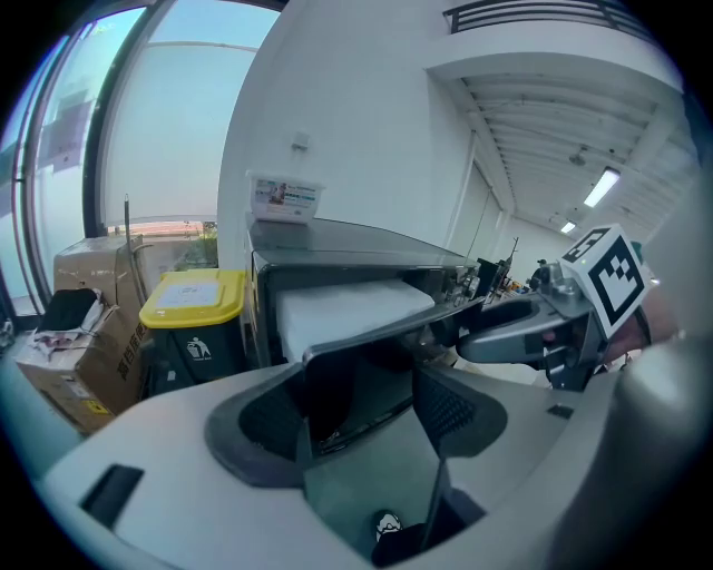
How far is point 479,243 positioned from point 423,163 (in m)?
3.072

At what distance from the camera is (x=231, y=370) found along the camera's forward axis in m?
0.566

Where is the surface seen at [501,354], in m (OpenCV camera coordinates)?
(0.128, 0.065, 0.117)

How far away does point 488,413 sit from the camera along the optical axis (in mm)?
40

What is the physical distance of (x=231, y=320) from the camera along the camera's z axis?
474 mm

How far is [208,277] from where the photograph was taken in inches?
21.93

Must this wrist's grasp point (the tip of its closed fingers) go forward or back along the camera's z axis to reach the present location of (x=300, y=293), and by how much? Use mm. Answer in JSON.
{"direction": "forward", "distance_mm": 27}

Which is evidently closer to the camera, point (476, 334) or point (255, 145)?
point (476, 334)

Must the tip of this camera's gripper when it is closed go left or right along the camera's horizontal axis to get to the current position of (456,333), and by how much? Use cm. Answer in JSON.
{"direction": "right", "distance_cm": 8.6}

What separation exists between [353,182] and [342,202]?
0.493 ft

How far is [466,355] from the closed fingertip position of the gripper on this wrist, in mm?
101

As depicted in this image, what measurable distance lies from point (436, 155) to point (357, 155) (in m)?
0.904

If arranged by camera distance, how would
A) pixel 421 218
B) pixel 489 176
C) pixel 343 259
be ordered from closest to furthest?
pixel 343 259, pixel 421 218, pixel 489 176

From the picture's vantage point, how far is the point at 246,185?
64.4 cm

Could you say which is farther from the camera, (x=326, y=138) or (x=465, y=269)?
(x=326, y=138)

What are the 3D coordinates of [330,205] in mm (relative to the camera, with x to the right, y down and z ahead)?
(-176, -469, 954)

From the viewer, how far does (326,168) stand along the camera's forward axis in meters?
0.837

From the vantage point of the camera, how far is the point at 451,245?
2.455 meters

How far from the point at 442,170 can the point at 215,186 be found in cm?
189.0

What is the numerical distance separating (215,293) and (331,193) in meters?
0.796

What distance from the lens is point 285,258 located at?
5.43 inches

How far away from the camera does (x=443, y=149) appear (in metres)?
1.288

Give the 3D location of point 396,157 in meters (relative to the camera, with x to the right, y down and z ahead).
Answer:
(0.266, -0.917, 1.044)

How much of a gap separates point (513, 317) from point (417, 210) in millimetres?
1493

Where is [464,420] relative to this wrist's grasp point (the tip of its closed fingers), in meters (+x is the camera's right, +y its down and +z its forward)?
(0.033, 0.001, -0.062)

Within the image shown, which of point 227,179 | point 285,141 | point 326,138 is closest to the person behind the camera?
point 227,179

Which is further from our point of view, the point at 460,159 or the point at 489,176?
the point at 489,176
